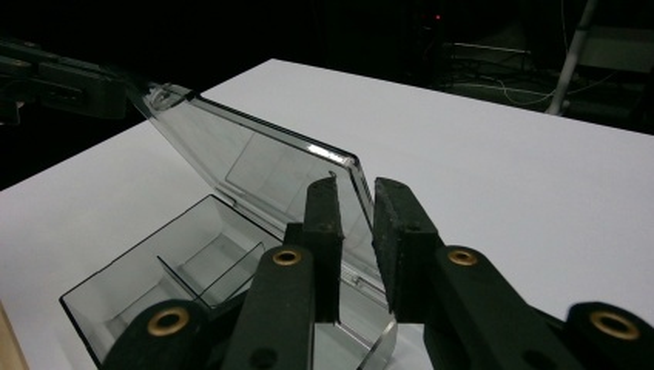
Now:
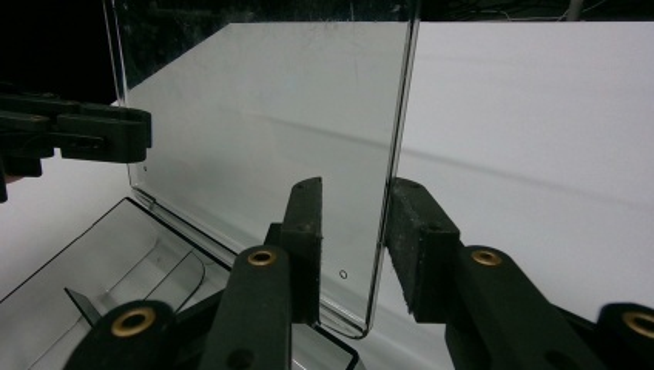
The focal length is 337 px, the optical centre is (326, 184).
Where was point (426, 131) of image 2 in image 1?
[438, 180]
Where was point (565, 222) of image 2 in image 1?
[531, 259]
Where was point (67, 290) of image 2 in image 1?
[159, 257]
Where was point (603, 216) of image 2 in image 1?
[557, 259]
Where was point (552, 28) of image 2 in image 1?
[538, 117]
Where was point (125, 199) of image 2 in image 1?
[210, 195]
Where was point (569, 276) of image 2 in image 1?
[530, 294]
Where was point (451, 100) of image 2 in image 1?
[458, 160]
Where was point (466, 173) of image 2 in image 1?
[466, 216]
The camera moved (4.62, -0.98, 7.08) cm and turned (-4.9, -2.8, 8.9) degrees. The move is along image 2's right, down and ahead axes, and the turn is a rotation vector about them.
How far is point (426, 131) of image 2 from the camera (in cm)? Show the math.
Same point in image 1: (438, 180)
Lens distortion: small
Without the rotation = (438, 180) rotated by (4.9, 2.8, -8.9) degrees = (453, 132)
Disparity in x = 453 - 426 = 27 px
Pixels from centre = 453 - 326 = 127 px
Depth = (focal length * move right - pixels from centre * move ahead) / disparity = (337 * 4.62 - 127 * 7.08) / 27 = (1556.94 - 899.16) / 27 = 657.78 / 27 = 24.4 cm
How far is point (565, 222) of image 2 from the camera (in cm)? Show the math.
Same point in image 1: (531, 259)
Lens distortion: small
Without the rotation = (531, 259) rotated by (4.9, 2.8, -8.9) degrees = (559, 197)
Disparity in y = 197 - 222 = -25 px
Pixels from centre = 197 - 184 = 13 px
Depth = (focal length * move down - pixels from centre * move ahead) / disparity = (337 * (-0.98) - 13 * 7.08) / (-25) = (-330.26 - 92.04) / (-25) = -422.3 / (-25) = 16.9 cm
